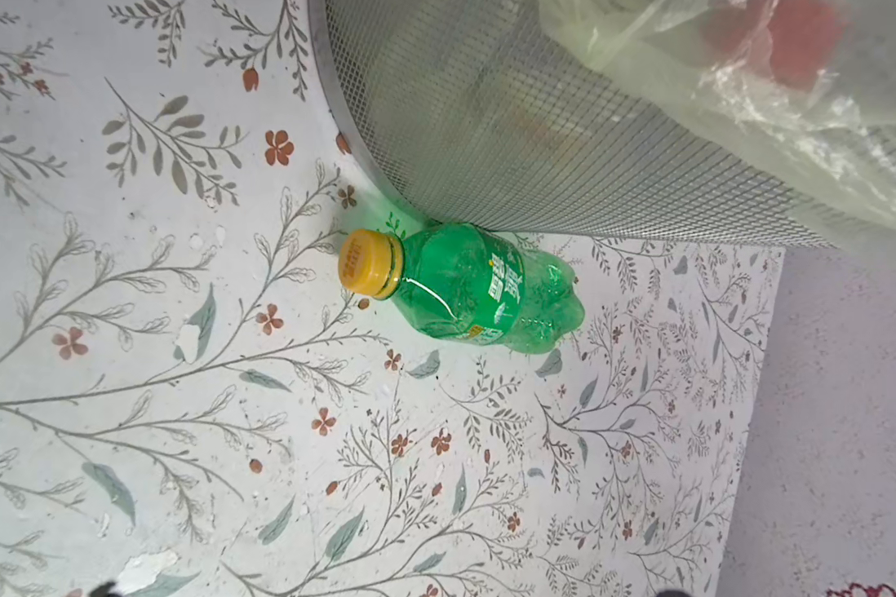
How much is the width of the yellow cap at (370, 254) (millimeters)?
About 32 millimeters
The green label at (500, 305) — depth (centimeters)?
About 29.1 centimeters
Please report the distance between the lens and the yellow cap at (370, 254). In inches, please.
About 10.2 inches
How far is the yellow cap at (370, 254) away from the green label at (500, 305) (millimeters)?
About 78 millimeters
